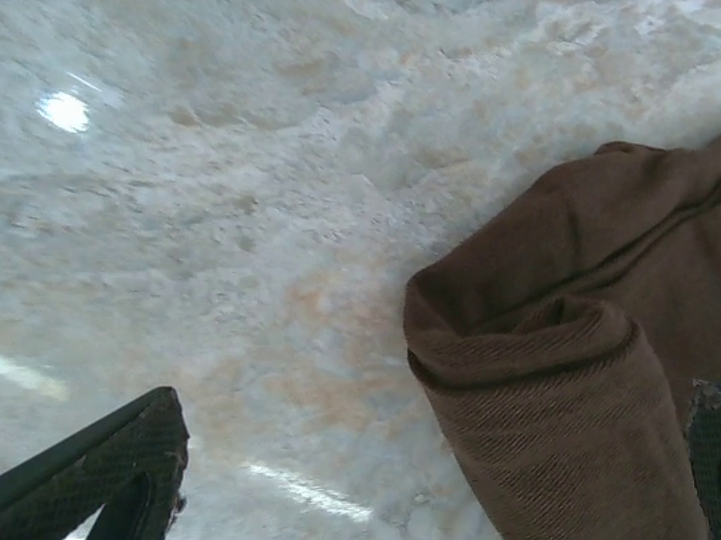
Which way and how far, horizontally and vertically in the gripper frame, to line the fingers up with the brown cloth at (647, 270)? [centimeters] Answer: 9.1cm right, 4.2cm down.
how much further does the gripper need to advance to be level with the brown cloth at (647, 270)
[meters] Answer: Roughly 0.123m.
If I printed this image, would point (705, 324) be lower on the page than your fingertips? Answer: No.
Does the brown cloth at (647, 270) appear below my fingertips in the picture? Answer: No.
